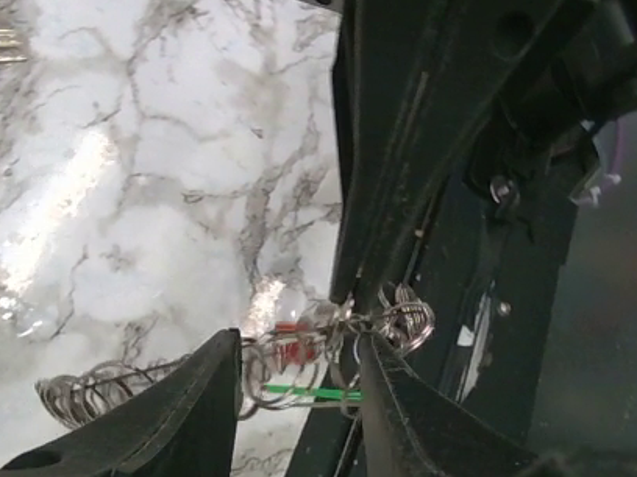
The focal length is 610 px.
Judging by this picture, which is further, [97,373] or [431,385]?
[431,385]

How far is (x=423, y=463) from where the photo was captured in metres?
0.068

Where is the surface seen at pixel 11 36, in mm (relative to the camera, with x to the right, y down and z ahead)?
(-177, -117, 358)

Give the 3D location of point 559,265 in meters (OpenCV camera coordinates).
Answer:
(0.199, 0.023, 0.502)

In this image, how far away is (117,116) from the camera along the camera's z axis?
0.372m

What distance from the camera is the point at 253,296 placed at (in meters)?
0.373

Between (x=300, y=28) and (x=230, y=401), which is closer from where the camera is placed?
(x=230, y=401)

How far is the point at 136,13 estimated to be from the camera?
1.319 ft

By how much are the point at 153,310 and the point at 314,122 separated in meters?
0.180

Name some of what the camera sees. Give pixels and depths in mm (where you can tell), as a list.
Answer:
- red key (295, 349): 167 mm
- green key (313, 392)

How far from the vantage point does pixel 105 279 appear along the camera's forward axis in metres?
0.336

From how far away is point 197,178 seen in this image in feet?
1.253

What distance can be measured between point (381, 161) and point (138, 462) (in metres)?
0.093

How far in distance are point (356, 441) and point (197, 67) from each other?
0.863 ft

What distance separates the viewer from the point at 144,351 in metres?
0.332

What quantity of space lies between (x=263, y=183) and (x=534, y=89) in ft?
0.781

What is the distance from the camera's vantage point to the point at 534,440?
16.99 inches

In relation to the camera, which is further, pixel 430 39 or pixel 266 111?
pixel 266 111
